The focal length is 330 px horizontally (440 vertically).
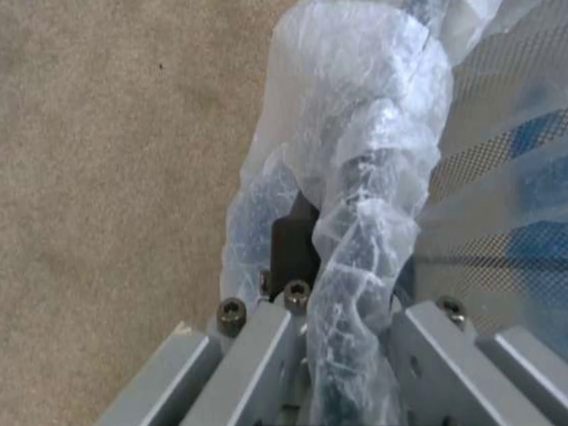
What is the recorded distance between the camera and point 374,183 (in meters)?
0.10

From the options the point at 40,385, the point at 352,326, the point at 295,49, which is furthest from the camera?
the point at 40,385

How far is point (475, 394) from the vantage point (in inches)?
2.59

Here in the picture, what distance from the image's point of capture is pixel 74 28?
0.37 metres

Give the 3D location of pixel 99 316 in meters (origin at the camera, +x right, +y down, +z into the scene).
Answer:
(-0.198, 0.084, 0.353)

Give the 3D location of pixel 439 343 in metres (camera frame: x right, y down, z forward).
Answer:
(0.037, 0.024, 0.079)

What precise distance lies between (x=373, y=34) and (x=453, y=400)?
0.09m

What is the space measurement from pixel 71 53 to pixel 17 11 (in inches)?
2.71

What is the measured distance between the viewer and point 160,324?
1.187 ft

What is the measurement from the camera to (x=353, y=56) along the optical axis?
11.1 centimetres

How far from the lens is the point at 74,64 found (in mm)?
366

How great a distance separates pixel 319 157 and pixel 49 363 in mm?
367

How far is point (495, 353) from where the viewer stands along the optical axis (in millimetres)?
79

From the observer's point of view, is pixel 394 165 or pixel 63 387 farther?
pixel 63 387

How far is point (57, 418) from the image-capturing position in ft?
1.12

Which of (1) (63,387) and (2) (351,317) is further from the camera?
(1) (63,387)

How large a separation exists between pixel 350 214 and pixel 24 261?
0.39m

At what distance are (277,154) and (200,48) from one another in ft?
0.91

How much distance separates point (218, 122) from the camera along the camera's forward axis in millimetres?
381

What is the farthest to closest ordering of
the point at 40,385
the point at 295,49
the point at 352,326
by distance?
the point at 40,385, the point at 295,49, the point at 352,326

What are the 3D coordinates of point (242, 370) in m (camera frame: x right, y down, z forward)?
(-0.009, 0.027, 0.075)

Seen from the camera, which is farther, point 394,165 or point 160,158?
point 160,158

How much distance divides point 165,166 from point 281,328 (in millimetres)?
320
